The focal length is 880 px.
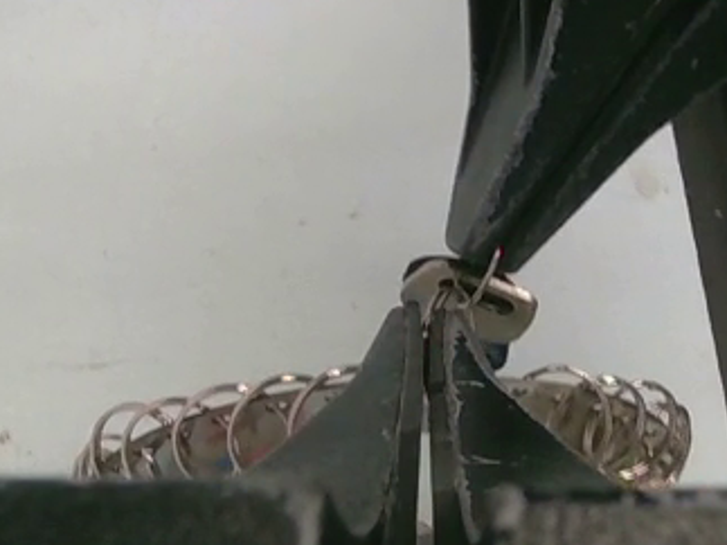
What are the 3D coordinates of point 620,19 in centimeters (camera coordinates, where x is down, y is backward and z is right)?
(-3.2, -10.7, 3.2)

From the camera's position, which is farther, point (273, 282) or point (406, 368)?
point (273, 282)

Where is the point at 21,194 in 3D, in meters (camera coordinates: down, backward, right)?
(-0.031, -0.360, -0.135)

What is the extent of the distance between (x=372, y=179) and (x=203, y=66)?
0.322 feet

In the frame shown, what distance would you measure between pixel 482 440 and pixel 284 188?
0.914ft

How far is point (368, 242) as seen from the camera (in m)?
0.346

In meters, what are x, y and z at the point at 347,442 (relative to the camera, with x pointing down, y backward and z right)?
(0.017, -0.090, -0.001)

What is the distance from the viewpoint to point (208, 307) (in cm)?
33.2

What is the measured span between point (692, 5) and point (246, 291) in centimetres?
24.9

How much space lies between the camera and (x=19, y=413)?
0.312m

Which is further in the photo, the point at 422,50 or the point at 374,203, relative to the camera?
the point at 422,50

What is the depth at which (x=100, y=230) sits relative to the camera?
13.78 inches

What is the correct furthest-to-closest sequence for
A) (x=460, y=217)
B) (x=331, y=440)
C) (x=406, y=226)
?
(x=406, y=226) → (x=460, y=217) → (x=331, y=440)

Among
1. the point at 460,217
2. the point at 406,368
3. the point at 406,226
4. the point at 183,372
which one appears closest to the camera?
the point at 406,368

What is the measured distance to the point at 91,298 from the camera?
335 mm

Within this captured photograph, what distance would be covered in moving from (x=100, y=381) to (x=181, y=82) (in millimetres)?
142

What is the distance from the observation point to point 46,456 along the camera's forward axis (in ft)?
0.996

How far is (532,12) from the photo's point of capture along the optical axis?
115 mm

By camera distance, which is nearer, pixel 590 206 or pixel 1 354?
pixel 1 354

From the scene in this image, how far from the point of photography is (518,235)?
0.458ft

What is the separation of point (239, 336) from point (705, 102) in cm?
23.6

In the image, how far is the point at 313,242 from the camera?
346 millimetres

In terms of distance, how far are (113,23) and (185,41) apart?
3.6 centimetres
